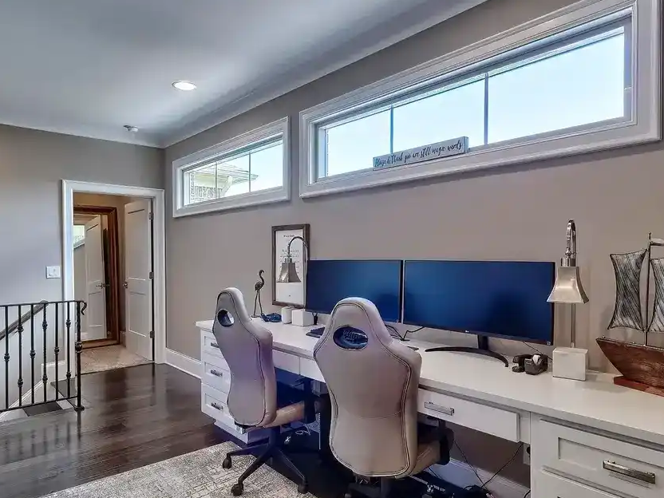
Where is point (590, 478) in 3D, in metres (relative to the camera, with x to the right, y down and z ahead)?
(0.77, 0.69, 1.35)

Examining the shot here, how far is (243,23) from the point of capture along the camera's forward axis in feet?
8.81

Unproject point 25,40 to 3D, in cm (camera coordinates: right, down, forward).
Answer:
(-188, -128, 283)

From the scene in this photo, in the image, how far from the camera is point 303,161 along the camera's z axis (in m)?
3.41

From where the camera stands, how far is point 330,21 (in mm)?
2678

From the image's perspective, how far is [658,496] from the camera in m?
1.22

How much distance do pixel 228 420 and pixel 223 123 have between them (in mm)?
2711

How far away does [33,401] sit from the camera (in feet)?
14.3

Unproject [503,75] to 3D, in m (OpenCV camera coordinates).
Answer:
(0.87, -0.88, 2.38)

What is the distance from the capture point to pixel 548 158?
2114 mm

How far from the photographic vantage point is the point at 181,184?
16.9ft

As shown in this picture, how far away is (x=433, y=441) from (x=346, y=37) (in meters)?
2.34

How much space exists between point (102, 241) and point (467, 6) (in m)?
6.13

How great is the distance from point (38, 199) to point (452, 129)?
415 cm

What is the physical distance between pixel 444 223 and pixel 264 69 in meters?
1.80

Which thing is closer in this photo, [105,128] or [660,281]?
[660,281]

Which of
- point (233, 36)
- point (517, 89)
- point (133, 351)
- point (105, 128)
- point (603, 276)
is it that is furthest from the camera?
point (133, 351)

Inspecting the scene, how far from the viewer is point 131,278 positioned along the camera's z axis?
5839mm

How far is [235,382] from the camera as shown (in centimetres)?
253

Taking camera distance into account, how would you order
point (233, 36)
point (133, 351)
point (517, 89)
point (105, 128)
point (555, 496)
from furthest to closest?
point (133, 351) > point (105, 128) > point (233, 36) > point (517, 89) > point (555, 496)

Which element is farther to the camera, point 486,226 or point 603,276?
point 486,226

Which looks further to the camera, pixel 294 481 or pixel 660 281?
pixel 294 481

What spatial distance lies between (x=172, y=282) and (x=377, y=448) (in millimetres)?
3955
